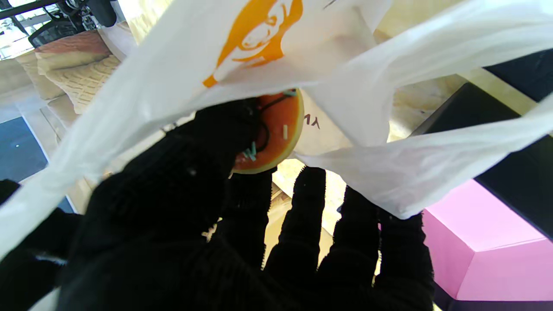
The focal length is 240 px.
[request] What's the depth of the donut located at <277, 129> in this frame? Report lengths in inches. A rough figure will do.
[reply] Roughly 4 inches.
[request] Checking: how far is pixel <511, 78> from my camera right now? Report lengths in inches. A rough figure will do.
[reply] The depth is 5 inches.
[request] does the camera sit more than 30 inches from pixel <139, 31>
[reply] No
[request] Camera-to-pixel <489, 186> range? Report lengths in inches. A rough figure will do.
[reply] 5 inches, roughly.
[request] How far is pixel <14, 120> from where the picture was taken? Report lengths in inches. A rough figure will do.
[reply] Around 22 inches.
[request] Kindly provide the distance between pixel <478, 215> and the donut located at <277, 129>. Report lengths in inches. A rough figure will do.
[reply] It's about 9 inches.
